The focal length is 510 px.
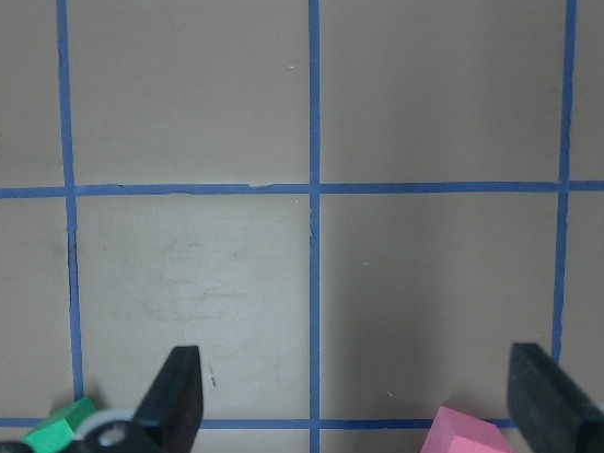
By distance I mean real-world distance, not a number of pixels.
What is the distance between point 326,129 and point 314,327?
0.627 ft

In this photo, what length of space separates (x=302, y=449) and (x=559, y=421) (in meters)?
0.44

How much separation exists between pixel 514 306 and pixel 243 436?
0.30 metres

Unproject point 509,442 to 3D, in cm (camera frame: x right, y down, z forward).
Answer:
(20.6, 21.5, 50.0)

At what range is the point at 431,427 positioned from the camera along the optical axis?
1.644ft

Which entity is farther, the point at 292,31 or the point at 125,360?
the point at 125,360

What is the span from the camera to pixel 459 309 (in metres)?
0.49

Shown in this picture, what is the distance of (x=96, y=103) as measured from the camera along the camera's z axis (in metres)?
0.49

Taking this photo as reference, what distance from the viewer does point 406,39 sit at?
47.3 cm

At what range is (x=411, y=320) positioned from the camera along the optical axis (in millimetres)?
494

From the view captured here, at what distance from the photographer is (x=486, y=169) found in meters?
0.48

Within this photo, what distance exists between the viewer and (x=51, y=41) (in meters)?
0.49

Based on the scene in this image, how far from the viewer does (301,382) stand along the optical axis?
0.50 metres

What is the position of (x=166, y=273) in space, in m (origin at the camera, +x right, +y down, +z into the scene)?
(-0.131, 0.045, 0.501)

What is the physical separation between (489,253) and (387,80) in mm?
191

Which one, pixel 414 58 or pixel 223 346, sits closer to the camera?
pixel 414 58

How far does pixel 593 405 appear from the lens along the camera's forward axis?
0.353 feet

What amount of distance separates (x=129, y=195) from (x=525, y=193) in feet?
1.24

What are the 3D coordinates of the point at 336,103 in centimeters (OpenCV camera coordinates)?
(3.2, -11.5, 48.0)

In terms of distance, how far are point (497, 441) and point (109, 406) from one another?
37.4 centimetres
